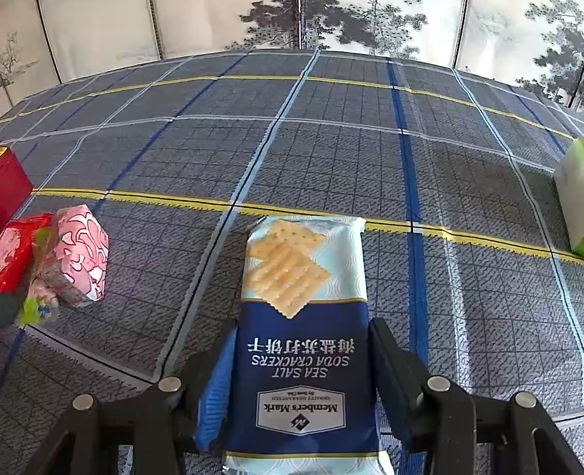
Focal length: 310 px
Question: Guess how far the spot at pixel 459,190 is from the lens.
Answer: About 18.4 centimeters

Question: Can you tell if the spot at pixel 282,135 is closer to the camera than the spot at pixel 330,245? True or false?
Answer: False

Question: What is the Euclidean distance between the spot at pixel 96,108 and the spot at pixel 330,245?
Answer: About 37.6 centimeters

